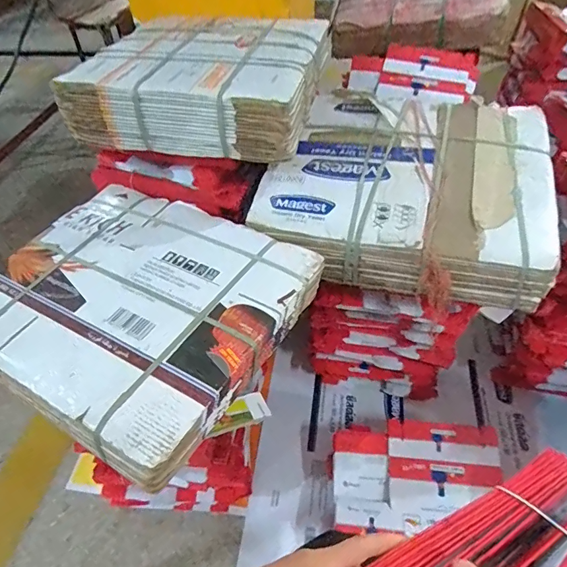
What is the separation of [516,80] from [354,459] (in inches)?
60.06

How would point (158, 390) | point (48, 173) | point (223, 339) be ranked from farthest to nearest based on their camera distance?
1. point (48, 173)
2. point (223, 339)
3. point (158, 390)

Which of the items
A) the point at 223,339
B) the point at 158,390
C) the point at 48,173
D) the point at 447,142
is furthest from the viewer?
the point at 48,173

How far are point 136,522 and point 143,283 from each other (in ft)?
2.02

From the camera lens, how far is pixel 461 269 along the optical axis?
2.479 feet

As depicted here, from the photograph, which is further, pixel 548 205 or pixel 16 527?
pixel 16 527

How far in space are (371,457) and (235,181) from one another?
0.67 metres

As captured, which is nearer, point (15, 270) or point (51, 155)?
point (15, 270)

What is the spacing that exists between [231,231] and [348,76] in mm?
800

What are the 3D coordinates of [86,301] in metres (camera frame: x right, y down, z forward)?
(-0.308, 0.030, 0.662)

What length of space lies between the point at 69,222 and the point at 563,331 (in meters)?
1.08

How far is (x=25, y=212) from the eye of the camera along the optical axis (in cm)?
180.4

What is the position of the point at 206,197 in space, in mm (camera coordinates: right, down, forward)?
(-163, -173, 927)

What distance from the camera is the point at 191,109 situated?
790 millimetres

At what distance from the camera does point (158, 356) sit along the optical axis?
58.9 cm

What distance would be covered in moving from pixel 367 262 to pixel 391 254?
45 millimetres

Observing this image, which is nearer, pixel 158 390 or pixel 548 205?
pixel 158 390

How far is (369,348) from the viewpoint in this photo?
1102 millimetres

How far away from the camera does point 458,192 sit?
2.657ft

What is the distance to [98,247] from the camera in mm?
757

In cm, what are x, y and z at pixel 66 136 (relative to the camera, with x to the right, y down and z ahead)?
(-99.3, -65.6, 201.7)

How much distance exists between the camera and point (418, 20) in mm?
1452

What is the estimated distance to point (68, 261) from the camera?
2.388 feet
